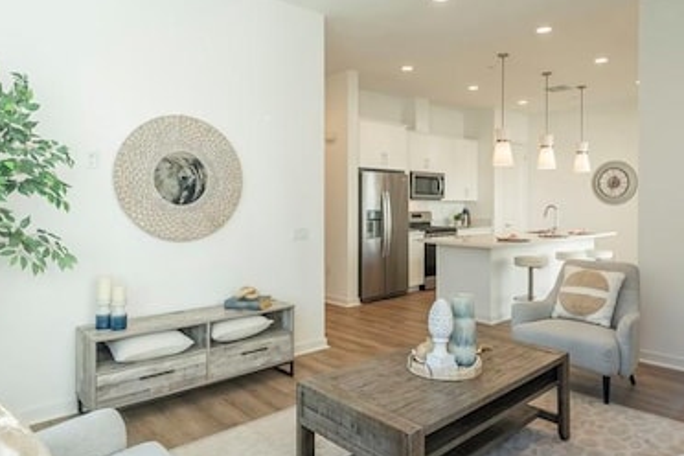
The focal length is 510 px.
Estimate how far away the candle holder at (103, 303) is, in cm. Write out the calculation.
Edge pixels: (104, 276), (101, 330)
Actual size ≈ 32.2 cm
Size in the image = √((104 − 101)² + (330 − 276)²) = 54 px
Distance from the camera = focal length × actual size / size in the image = 510 × 32.2 / 54 = 304.1 cm
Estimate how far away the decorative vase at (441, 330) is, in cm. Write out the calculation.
Edge pixels: (437, 298), (442, 370)
Actual size ≈ 34.1 cm
Size in the image = √((442 − 437)² + (370 − 298)²) = 72 px
Distance from the camera = focal length × actual size / size in the image = 510 × 34.1 / 72 = 241.5 cm
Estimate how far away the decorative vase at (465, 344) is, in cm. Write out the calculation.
Edge pixels: (463, 317), (463, 366)
Actual size ≈ 23.7 cm
Size in the image = 366 − 317 = 49 px
Distance from the camera = focal length × actual size / size in the image = 510 × 23.7 / 49 = 246.7 cm
